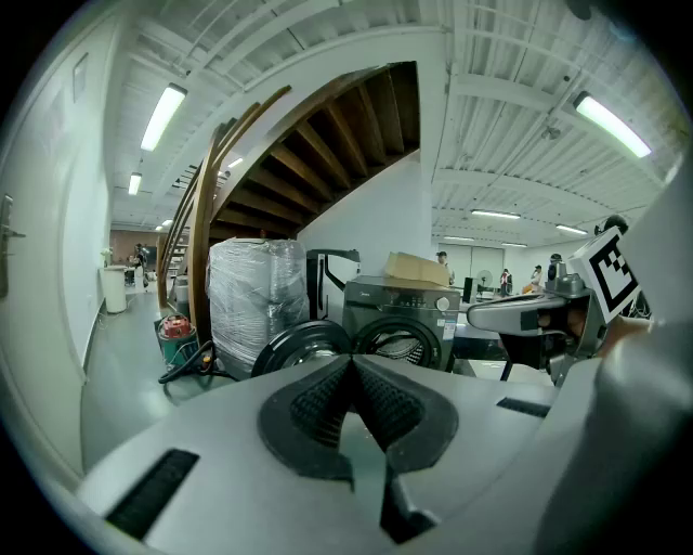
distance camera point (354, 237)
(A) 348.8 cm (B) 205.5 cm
(B)
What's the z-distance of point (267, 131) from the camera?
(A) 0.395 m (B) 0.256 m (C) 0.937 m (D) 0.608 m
(C)
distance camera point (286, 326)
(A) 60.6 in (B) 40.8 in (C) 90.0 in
(B)
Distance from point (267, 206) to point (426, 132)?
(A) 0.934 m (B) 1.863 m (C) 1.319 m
(B)
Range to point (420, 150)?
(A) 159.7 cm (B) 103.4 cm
(A)
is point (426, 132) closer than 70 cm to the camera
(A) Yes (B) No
(B)
